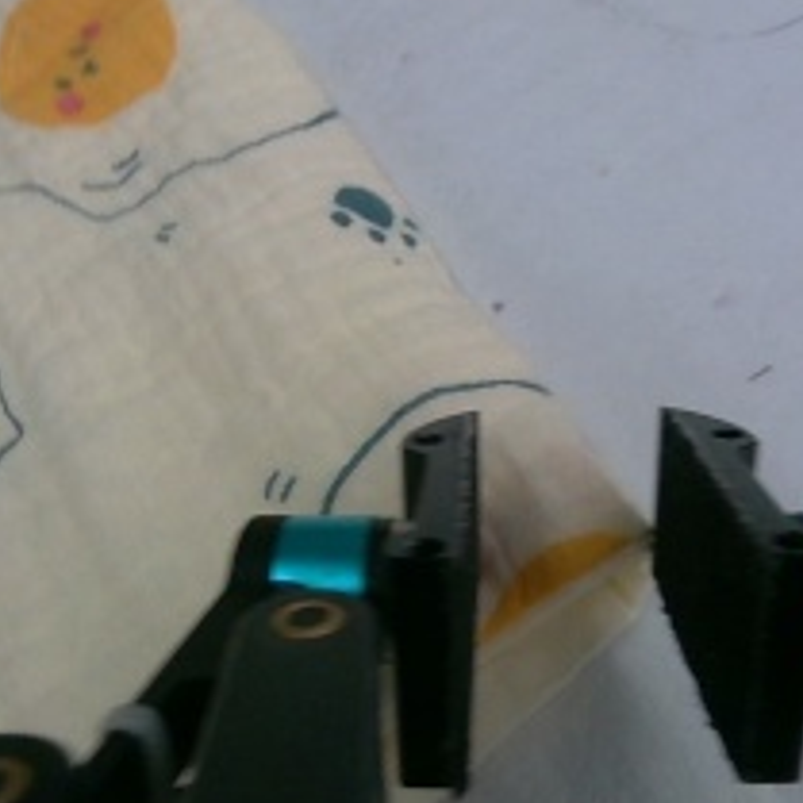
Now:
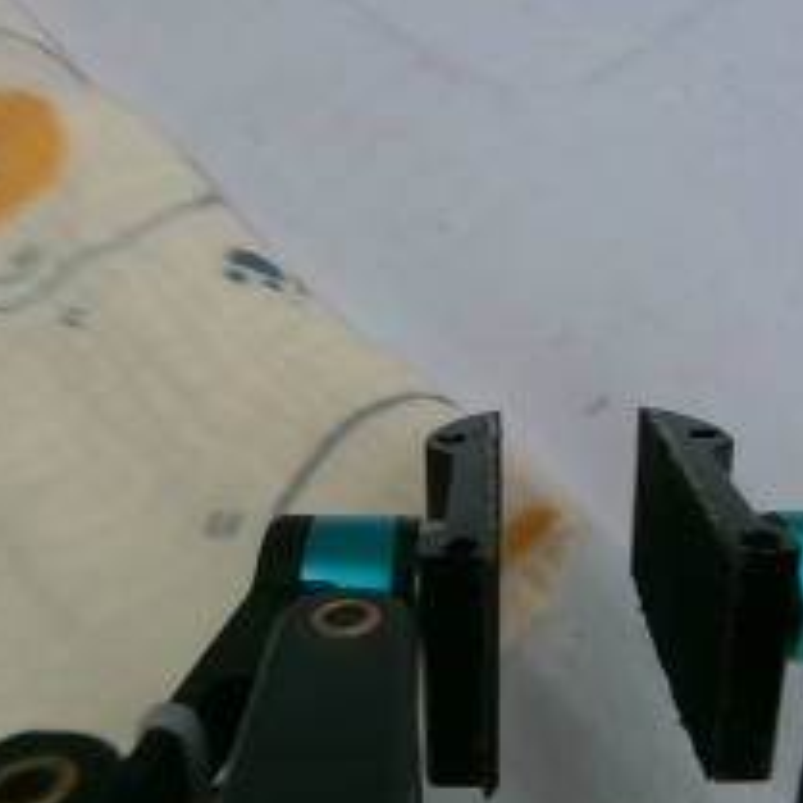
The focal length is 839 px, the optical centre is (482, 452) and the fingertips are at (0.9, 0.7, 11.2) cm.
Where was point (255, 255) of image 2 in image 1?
[369, 193]
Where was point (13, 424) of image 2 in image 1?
[92, 342]
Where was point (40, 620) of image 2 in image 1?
[86, 565]
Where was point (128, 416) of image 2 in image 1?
[204, 349]
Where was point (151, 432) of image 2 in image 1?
[224, 369]
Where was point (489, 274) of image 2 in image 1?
[622, 235]
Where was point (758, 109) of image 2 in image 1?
out of view
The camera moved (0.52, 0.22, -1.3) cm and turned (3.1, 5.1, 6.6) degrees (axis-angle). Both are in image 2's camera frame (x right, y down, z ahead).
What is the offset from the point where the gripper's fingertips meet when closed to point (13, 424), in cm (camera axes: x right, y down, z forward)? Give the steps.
In image 1: (92, 342)
Lens distortion: small, but there's too little parallax to triangulate reliably
Depth: about 14.8 cm
Right of the camera = (x - centre x) * depth / focal length = (13 - 482) * 14.8 / 839 = -8.3 cm
Down from the camera = (y - centre y) * depth / focal length = (424 - 452) * 14.8 / 839 = -0.5 cm
Offset = (right, down, depth) - fingertips = (-8.3, -0.5, 14.8) - (0.9, 0.7, 11.2) = (-9.2, -1.2, 3.6) cm
Would closing now pinch that exact spot? no
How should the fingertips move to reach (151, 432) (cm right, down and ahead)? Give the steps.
In image 1: (224, 369)
Lens distortion: too large to triangulate
Depth: about 14.5 cm
Right of the camera = (x - centre x) * depth / focal length = (151 - 482) * 14.5 / 839 = -5.7 cm
Down from the camera = (y - centre y) * depth / focal length = (432 - 452) * 14.5 / 839 = -0.3 cm
Offset = (right, down, depth) - fingertips = (-5.7, -0.3, 14.5) - (0.9, 0.7, 11.2) = (-6.6, -1.0, 3.3) cm
Would closing now pinch that exact spot? no
